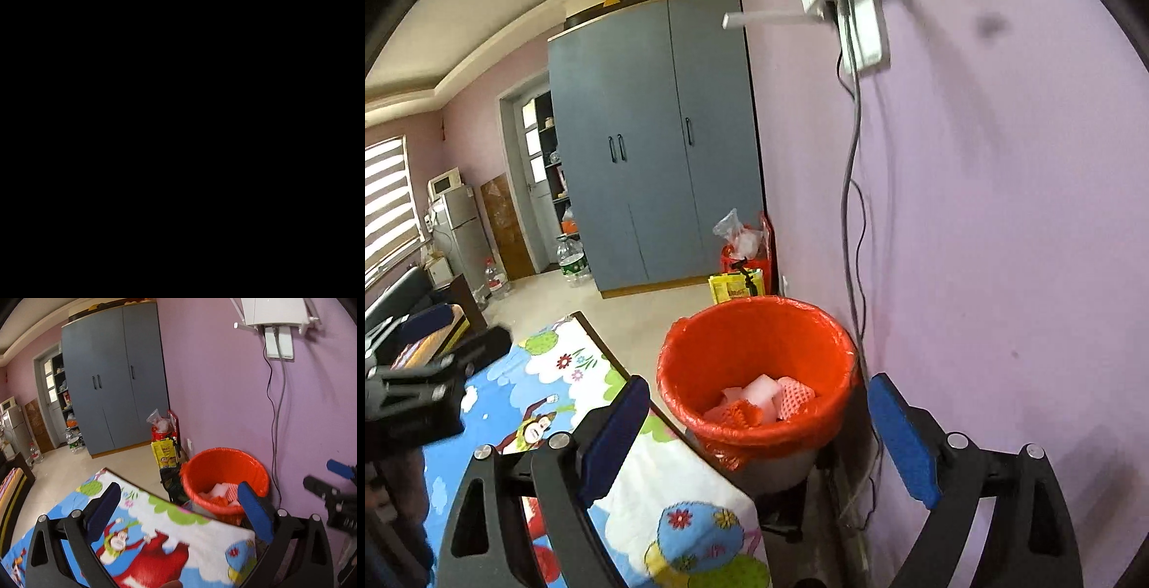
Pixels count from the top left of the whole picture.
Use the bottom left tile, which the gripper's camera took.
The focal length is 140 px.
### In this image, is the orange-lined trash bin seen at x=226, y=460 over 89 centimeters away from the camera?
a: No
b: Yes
a

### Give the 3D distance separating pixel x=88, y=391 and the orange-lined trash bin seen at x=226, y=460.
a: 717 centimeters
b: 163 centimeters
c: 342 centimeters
b

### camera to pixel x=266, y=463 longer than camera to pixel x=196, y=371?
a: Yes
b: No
b

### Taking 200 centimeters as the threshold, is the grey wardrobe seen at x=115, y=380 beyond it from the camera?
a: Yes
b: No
b

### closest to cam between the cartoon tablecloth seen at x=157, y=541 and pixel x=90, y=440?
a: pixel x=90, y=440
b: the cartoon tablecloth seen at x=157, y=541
b

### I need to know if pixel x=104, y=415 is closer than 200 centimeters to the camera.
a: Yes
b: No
a

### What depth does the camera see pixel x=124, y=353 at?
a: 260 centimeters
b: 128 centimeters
b

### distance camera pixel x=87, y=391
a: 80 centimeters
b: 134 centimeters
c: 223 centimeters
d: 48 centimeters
b

